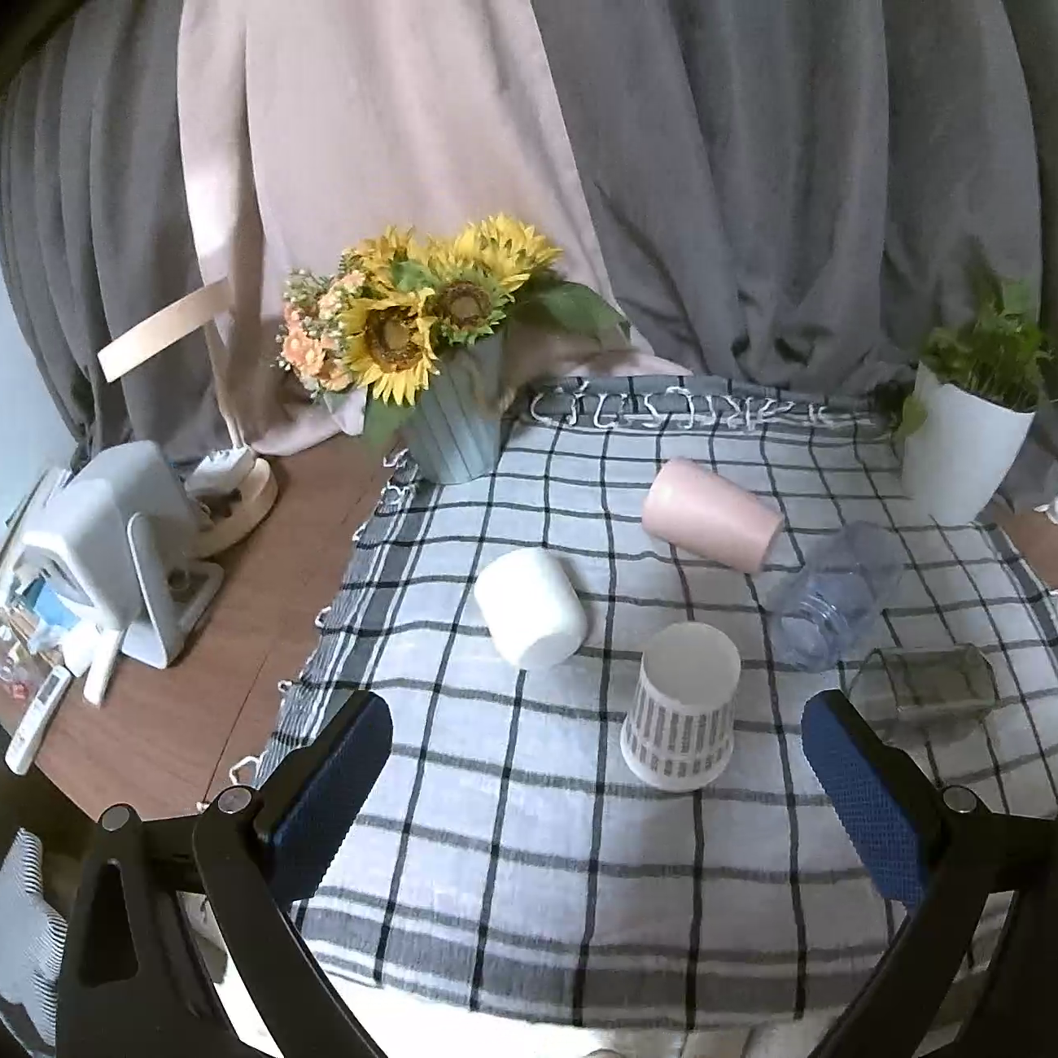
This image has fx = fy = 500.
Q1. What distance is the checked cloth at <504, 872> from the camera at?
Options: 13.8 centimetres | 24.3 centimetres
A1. 24.3 centimetres

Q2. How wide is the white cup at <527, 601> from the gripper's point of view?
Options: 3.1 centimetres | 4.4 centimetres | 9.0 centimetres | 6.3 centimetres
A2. 6.3 centimetres

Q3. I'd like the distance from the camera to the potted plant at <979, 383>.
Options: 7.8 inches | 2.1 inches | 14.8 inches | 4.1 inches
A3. 14.8 inches

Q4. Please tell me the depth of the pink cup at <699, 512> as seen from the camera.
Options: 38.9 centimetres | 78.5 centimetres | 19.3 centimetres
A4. 38.9 centimetres

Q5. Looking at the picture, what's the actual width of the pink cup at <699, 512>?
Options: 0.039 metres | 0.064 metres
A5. 0.064 metres

